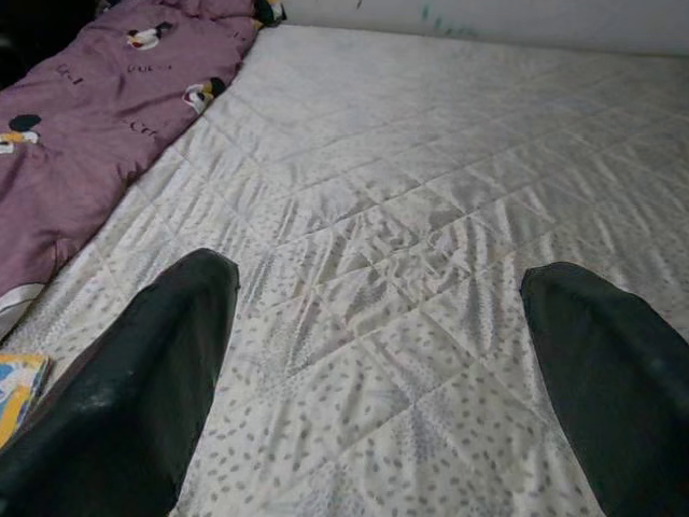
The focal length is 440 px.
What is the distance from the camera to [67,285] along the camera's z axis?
0.557 m

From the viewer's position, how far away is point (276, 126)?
33.47 inches

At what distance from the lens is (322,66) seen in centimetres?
106.1

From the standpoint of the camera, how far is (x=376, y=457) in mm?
415

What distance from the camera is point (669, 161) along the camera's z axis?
0.813 meters

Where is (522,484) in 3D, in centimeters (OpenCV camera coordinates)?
(16.3, 21.1, 40.2)

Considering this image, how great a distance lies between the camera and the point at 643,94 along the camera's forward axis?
39.94 inches

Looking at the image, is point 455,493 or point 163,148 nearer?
point 455,493

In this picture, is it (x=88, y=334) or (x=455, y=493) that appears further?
(x=88, y=334)

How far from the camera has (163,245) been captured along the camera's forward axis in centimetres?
61.1

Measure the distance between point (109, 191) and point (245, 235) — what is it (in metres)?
0.231

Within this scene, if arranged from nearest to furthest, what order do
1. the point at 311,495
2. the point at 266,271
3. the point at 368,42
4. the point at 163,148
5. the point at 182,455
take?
the point at 182,455
the point at 311,495
the point at 266,271
the point at 163,148
the point at 368,42

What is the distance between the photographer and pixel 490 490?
1.304ft

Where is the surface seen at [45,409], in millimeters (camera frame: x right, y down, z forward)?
(-38, 20, 56)

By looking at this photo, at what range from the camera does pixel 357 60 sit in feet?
3.575

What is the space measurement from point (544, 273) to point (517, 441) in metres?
0.400

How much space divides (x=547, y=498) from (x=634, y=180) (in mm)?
604

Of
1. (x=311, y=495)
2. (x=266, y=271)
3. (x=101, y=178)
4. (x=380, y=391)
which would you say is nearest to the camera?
(x=311, y=495)

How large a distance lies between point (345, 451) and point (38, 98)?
2.973 feet

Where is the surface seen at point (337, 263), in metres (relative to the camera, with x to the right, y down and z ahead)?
(-0.010, 0.012, 0.594)

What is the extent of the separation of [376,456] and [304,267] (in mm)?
258

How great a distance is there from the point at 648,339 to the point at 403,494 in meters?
0.384

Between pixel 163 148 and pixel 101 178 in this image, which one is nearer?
pixel 101 178
